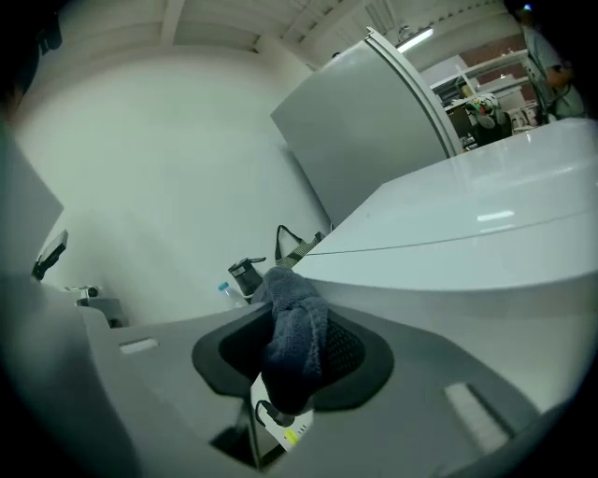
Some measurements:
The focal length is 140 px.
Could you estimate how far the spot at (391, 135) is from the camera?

Roughly 352 millimeters

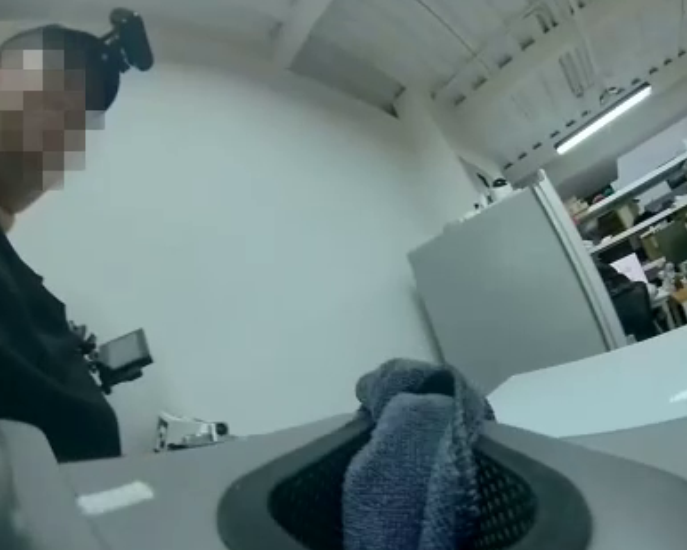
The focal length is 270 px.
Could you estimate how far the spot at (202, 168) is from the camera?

Roughly 861 millimeters

